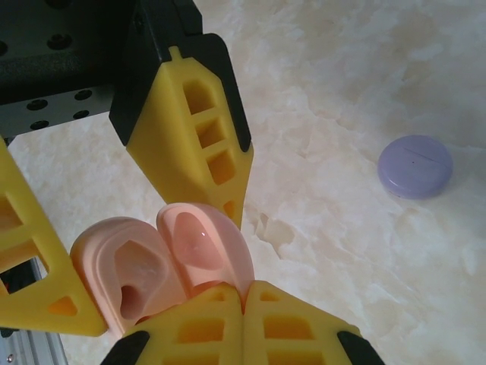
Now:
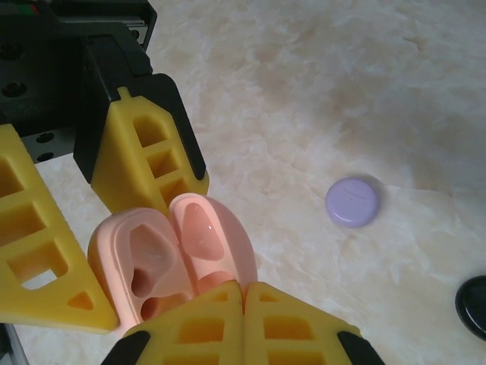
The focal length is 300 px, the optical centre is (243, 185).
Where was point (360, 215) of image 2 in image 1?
[424, 183]
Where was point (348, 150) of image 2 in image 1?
[411, 103]
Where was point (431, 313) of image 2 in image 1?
out of view
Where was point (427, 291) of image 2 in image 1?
out of view
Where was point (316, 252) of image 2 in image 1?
[362, 227]
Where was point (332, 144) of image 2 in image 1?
[391, 96]
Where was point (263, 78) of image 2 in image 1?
[306, 20]
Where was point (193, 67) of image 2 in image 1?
[226, 13]
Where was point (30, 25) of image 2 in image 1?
moved
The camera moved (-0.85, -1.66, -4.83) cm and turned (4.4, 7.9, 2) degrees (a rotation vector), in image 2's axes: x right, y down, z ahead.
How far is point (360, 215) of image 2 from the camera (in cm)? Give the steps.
Match in image 1: (424, 183)
Lens distortion: small
Without the rotation = (424, 183) rotated by (-4.4, -7.9, -2) degrees = (372, 200)
Disparity in y = 200 - 215 = -15 px
Pixels from centre = 200 - 185 = 15 px
Depth = (focal length * move down - pixels from centre * move ahead) / disparity = (300 * (-1.66) - 15 * (-4.83)) / (-15) = (-498 - (-72.45)) / (-15) = -425.55 / (-15) = 28.4 cm
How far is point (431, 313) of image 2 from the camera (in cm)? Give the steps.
Match in image 1: out of view, so can't triangulate
Depth by eye ~ 24.6 cm
